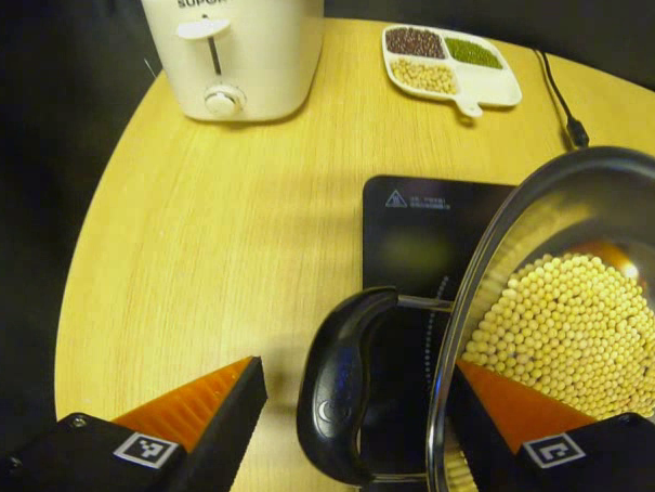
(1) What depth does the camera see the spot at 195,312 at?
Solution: Depth: 226 mm.
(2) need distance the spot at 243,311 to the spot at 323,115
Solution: About 208 mm, straight-line.
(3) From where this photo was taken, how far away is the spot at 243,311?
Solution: The spot at 243,311 sits about 227 mm away.
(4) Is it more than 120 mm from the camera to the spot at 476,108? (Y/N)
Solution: Y
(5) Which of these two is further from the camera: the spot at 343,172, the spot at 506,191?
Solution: The farther one is the spot at 343,172.
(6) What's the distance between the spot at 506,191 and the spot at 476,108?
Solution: Roughly 130 mm in a straight line.
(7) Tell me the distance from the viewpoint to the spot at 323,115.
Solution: 300 mm from the camera.
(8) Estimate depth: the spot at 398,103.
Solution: About 311 mm from the camera.
